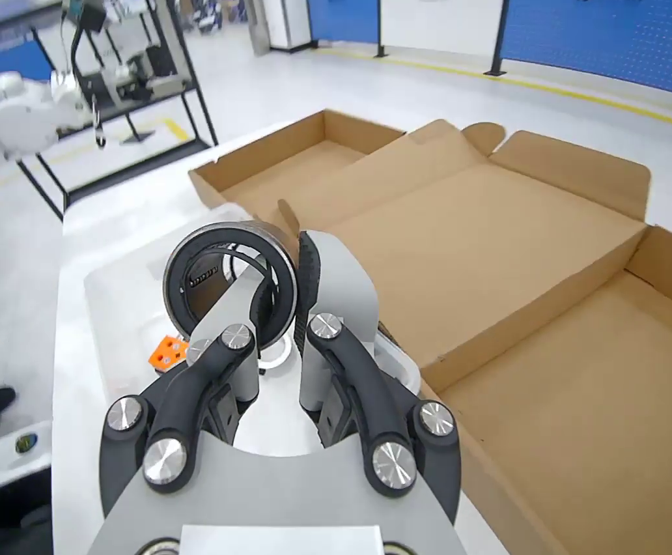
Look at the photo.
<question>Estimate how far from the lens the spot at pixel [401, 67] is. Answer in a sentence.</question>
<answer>It's 2847 millimetres away.</answer>
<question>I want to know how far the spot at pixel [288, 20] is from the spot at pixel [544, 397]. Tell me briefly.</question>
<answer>Approximately 4885 millimetres.</answer>
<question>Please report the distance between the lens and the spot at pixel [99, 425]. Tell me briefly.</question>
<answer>Roughly 306 millimetres.</answer>
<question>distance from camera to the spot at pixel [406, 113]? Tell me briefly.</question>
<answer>Maybe 2195 millimetres.</answer>
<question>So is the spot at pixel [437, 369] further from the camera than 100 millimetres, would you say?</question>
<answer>yes</answer>
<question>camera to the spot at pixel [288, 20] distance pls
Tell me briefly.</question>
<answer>3692 millimetres, roughly.</answer>
